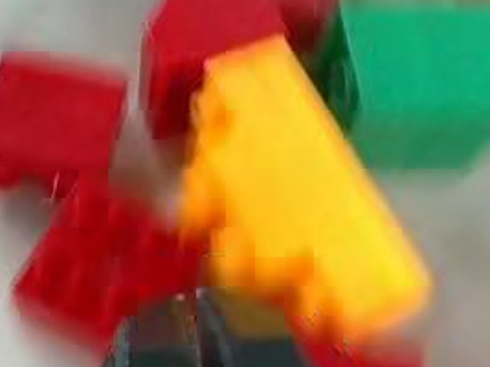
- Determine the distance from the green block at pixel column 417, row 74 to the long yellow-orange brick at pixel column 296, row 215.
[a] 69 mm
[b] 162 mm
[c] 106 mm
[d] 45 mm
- d
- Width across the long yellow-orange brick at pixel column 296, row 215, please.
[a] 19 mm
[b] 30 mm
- b
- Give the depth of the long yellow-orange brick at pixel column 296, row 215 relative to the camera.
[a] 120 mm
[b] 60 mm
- a
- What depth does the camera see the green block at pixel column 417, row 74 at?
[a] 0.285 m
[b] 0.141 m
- b
